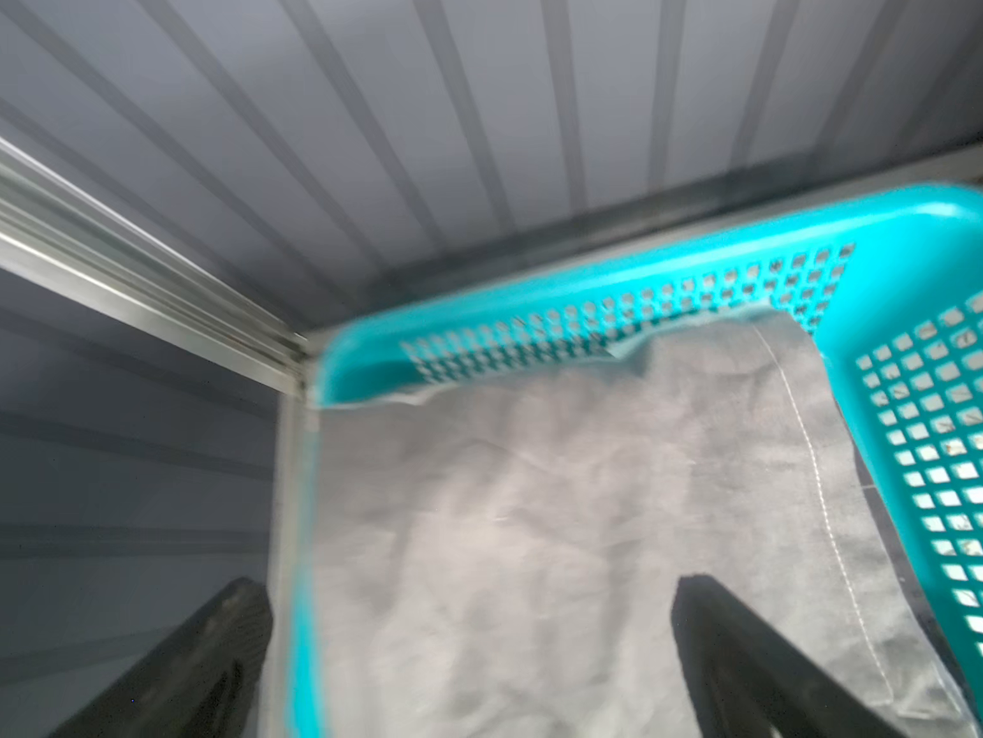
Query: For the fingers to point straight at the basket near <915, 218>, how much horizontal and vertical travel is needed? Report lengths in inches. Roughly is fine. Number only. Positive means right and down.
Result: [8, -2]
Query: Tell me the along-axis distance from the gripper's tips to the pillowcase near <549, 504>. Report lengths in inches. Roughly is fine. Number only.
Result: 4
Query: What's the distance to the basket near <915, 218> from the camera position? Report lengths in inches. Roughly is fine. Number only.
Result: 8
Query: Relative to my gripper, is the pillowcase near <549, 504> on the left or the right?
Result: right
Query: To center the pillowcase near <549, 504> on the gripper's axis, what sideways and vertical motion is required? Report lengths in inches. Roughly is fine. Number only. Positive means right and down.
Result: [2, 3]
